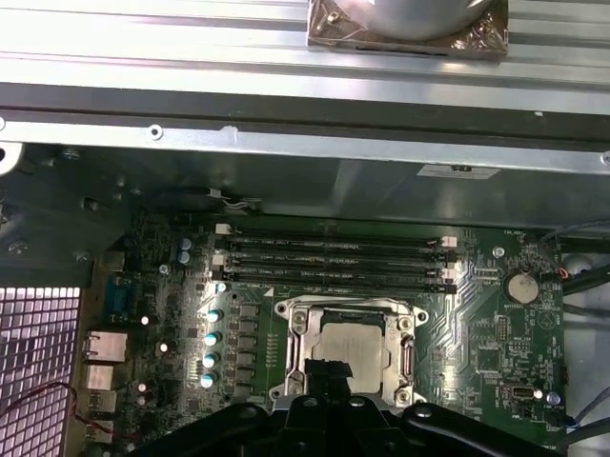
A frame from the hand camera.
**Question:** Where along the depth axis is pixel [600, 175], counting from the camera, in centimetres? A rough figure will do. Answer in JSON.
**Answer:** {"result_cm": 12}

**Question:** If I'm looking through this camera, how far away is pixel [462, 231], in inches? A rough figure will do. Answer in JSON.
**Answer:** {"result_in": 10}

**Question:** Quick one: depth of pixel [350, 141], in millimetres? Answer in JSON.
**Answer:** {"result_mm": 116}

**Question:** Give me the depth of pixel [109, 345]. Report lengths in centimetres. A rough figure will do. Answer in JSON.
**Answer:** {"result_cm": 23}

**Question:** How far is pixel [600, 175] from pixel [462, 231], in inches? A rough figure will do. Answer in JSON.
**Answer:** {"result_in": 6}

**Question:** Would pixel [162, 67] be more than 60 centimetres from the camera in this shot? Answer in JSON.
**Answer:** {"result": false}

